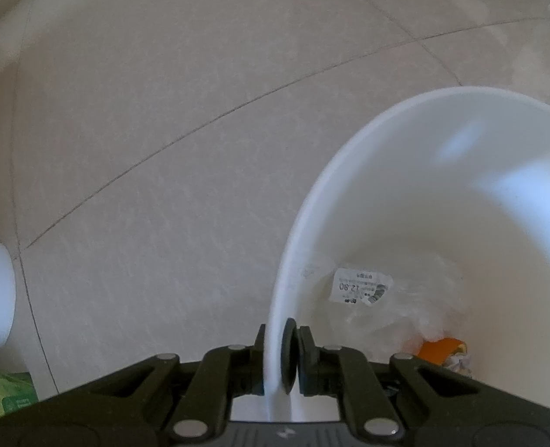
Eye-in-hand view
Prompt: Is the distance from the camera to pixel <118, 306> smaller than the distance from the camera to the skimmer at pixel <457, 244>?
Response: Skimmer not found.

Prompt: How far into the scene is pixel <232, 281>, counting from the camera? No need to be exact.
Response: Roughly 31 centimetres.

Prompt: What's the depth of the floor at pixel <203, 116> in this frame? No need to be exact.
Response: Roughly 38 centimetres.

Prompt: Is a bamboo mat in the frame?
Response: No.

